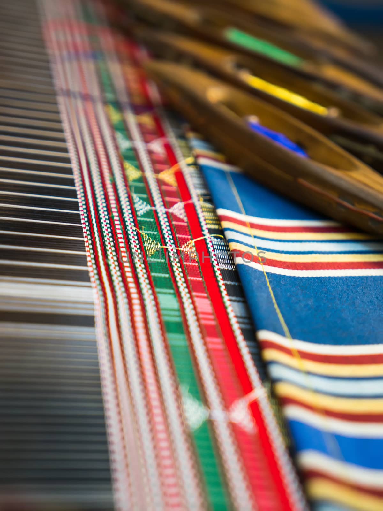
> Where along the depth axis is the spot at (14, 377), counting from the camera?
about 12.5 inches
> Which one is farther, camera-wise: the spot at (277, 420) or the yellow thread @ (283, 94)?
the yellow thread @ (283, 94)
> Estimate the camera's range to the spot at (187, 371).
about 13.0 inches
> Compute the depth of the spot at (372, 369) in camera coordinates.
about 13.1 inches
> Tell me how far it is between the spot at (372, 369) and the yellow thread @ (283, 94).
about 9.5 inches
